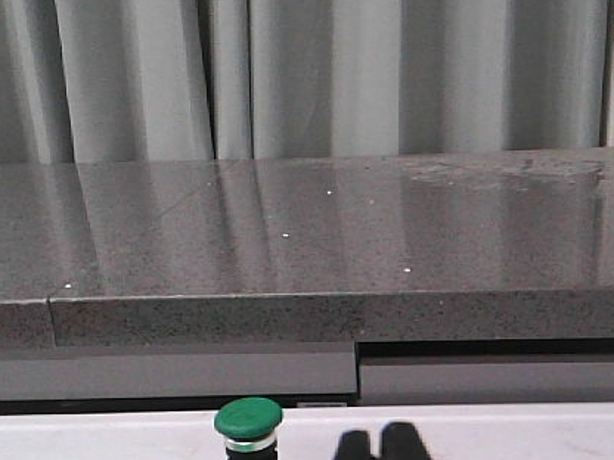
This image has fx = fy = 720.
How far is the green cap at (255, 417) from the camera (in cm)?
41.0
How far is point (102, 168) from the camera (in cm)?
109.3
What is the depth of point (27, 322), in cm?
54.5
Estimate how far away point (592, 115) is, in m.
1.119
